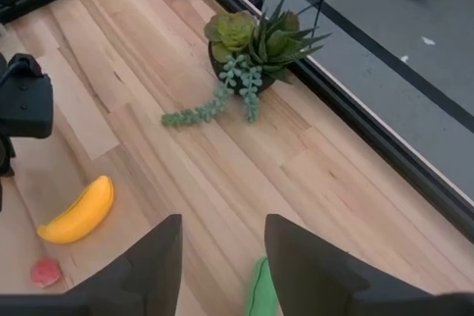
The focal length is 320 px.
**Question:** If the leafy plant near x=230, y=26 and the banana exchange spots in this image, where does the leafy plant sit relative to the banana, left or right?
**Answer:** left

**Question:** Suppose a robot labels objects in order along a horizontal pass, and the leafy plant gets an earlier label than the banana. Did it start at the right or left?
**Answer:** right

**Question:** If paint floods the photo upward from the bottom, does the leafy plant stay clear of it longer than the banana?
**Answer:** yes

